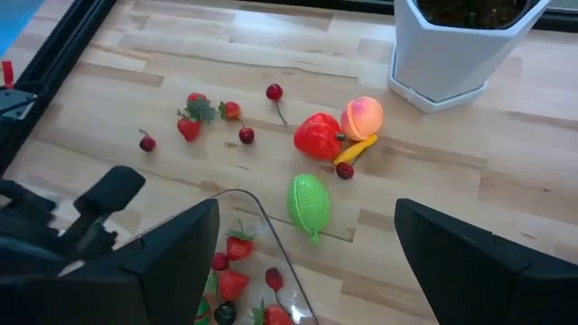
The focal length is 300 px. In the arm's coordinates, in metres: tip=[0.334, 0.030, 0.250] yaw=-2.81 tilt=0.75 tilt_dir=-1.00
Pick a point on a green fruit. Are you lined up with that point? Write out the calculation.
Green fruit: pixel (309, 203)
Where the gripper would land if lowered straight down: (342, 252)
Error right in the image ≈ -0.033 m
Error up in the image ≈ 0.051 m
Image right, in the arm's axes = (cos(yaw), sin(yaw)) = (cos(-2.81), sin(-2.81)) = (-0.946, -0.326)
Image up, in the arm's axes = (-sin(yaw), cos(yaw)) = (0.326, -0.946)
Move = error right · image right + error up · image up = -0.033 · (-0.946, -0.326) + 0.051 · (0.326, -0.946) = (0.048, -0.037) m
Goal = tip + move = (0.334, 0.030) + (0.048, -0.037) = (0.382, -0.007) m
Distance to move = √(0.048² + (-0.037)²) = 0.061 m
Lined up (within 0.02 m)? 0.061 ≥ 0.02, so no
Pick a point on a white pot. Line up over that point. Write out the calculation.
White pot: pixel (461, 54)
Where the gripper would land if lowered straight down: (342, 252)
Error right in the image ≈ 0.132 m
Error up in the image ≈ 0.183 m
Image right, in the arm's axes = (cos(yaw), sin(yaw)) = (cos(-2.81), sin(-2.81)) = (-0.946, -0.326)
Image up, in the arm's axes = (-sin(yaw), cos(yaw)) = (0.326, -0.946)
Move = error right · image right + error up · image up = 0.132 · (-0.946, -0.326) + 0.183 · (0.326, -0.946) = (-0.065, -0.216) m
Goal = tip + move = (0.334, 0.030) + (-0.065, -0.216) = (0.269, -0.186) m
Distance to move = √((-0.065)² + (-0.216)²) = 0.226 m
Lined up already (within 0.02 m)? 0.226 ≥ 0.02, so no
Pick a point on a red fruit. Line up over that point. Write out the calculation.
Red fruit: pixel (318, 135)
Where the gripper would land if lowered straight down: (342, 252)
Error right in the image ≈ -0.021 m
Error up in the image ≈ 0.134 m
Image right, in the arm's axes = (cos(yaw), sin(yaw)) = (cos(-2.81), sin(-2.81)) = (-0.946, -0.326)
Image up, in the arm's axes = (-sin(yaw), cos(yaw)) = (0.326, -0.946)
Move = error right · image right + error up · image up = -0.021 · (-0.946, -0.326) + 0.134 · (0.326, -0.946) = (0.064, -0.120) m
Goal = tip + move = (0.334, 0.030) + (0.064, -0.120) = (0.398, -0.090) m
Distance to move = √(0.064² + (-0.120)²) = 0.136 m
Lined up already (within 0.02 m)? 0.136 ≥ 0.02, so no
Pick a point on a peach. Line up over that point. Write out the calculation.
Peach: pixel (361, 116)
Where the gripper would land if lowered straight down: (342, 252)
Error right in the image ≈ 0.034 m
Error up in the image ≈ 0.161 m
Image right, in the arm's axes = (cos(yaw), sin(yaw)) = (cos(-2.81), sin(-2.81)) = (-0.946, -0.326)
Image up, in the arm's axes = (-sin(yaw), cos(yaw)) = (0.326, -0.946)
Move = error right · image right + error up · image up = 0.034 · (-0.946, -0.326) + 0.161 · (0.326, -0.946) = (0.020, -0.163) m
Goal = tip + move = (0.334, 0.030) + (0.020, -0.163) = (0.354, -0.133) m
Distance to move = √(0.020² + (-0.163)²) = 0.164 m
Lined up already (within 0.02 m)? 0.164 ≥ 0.02, so no
